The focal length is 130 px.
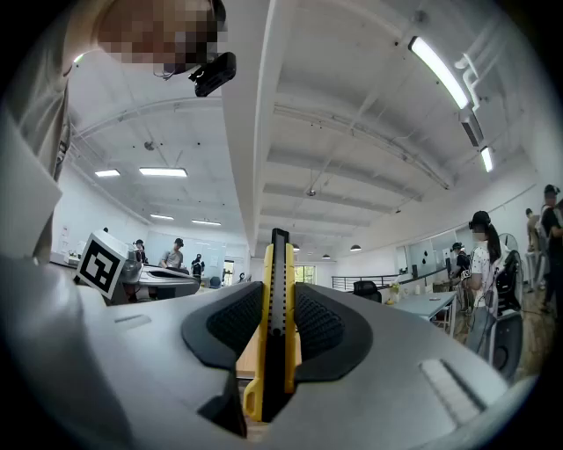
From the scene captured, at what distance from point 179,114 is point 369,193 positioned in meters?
5.644

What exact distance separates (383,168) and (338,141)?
1.637 metres

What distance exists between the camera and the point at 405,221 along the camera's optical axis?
447.2 cm

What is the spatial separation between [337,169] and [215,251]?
577.0cm

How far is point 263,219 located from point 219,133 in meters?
4.339

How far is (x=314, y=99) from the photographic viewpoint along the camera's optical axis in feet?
4.858

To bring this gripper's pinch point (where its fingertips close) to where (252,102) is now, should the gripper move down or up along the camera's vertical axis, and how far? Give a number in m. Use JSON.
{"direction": "up", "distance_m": 0.830}

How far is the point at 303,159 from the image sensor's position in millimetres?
2916

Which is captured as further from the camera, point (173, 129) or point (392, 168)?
point (392, 168)

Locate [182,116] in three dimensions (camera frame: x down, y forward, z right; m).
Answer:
(-2.059, 1.812, -1.912)

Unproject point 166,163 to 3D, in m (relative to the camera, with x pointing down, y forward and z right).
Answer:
(-1.661, 2.855, -3.190)

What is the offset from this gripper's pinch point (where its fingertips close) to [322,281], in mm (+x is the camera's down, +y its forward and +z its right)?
(3231, 6770, 2282)

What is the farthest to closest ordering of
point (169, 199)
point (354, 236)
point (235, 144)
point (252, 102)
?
point (354, 236) → point (169, 199) → point (235, 144) → point (252, 102)

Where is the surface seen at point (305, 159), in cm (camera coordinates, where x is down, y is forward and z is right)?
(-147.6, 292.4, 56.9)

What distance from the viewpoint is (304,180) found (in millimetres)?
3789

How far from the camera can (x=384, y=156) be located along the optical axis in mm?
2502

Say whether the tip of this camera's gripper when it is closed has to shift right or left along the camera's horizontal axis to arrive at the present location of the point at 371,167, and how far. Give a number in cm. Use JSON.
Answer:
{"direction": "right", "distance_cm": 233.4}

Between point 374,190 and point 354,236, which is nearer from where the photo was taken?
point 374,190

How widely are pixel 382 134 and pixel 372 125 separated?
30.0 cm

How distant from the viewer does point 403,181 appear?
317.8 cm

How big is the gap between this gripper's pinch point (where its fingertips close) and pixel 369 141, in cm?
293.1

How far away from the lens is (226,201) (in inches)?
196.46

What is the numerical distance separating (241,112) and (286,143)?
2.056 metres

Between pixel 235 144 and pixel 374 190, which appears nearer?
pixel 235 144

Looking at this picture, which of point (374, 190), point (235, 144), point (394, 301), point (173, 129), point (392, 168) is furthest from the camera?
point (374, 190)

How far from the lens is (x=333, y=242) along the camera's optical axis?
7544 mm

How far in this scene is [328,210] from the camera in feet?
17.634
